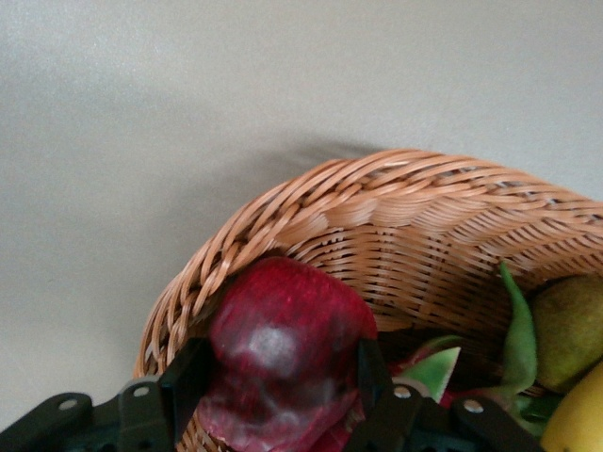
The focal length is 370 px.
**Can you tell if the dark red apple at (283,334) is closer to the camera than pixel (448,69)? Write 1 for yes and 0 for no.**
1

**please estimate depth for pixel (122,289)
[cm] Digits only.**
21.0

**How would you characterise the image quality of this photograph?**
Slightly soft and grainy

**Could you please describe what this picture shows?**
A black gripper is positioned around a dark red, round fruit in a woven basket that also holds other green and yellow produce, on a plain pale surface.

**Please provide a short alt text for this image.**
Black gripper fingers reach around a dark red fruit in a wicker basket.

